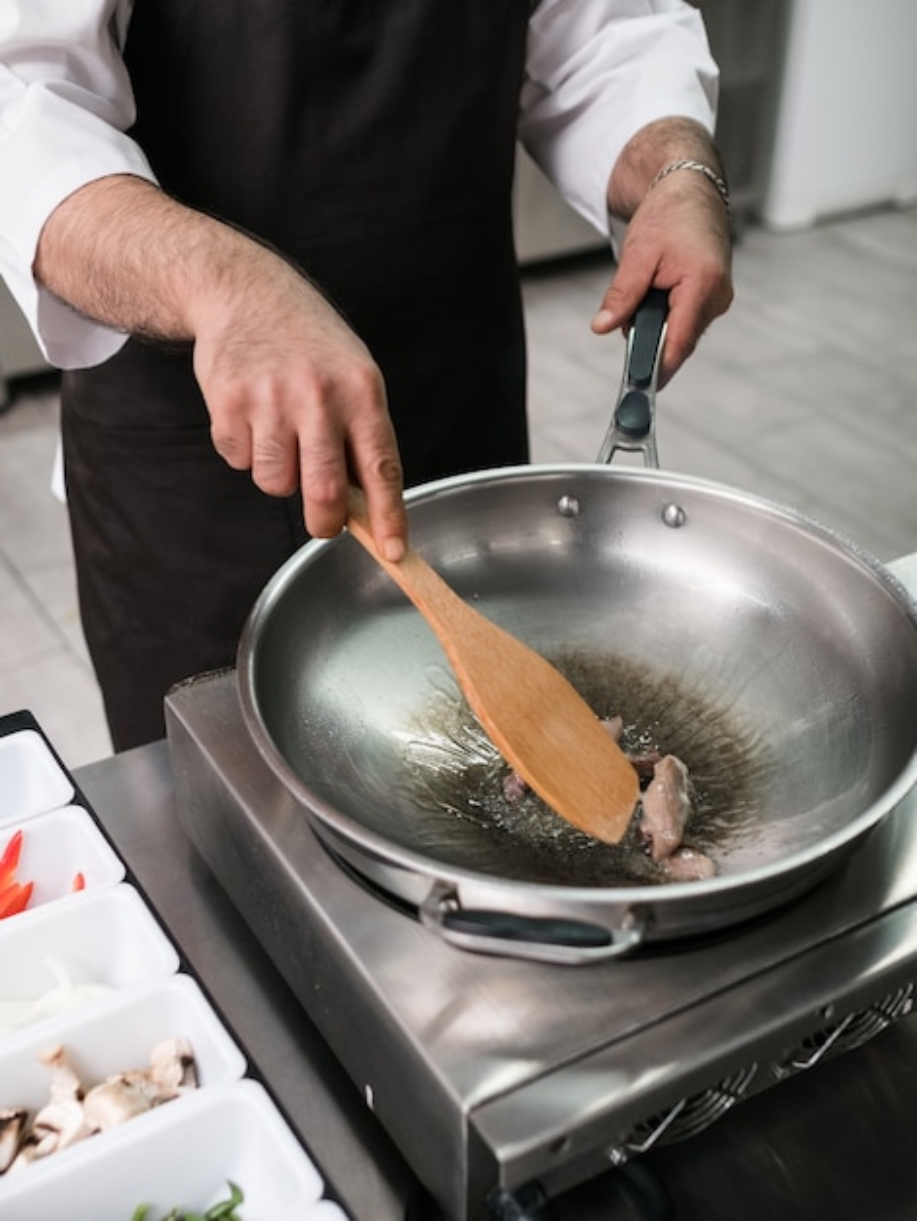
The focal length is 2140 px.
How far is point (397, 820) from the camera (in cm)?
114.0
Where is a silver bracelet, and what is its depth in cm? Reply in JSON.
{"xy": [699, 170], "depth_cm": 145.2}
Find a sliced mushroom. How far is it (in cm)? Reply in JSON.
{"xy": [118, 1101], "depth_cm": 104.9}
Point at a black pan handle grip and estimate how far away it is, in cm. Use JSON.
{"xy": [646, 338], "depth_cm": 136.1}
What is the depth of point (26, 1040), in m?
1.071
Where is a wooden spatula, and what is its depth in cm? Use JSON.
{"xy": [519, 703], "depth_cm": 115.8}
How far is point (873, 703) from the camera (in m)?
1.178
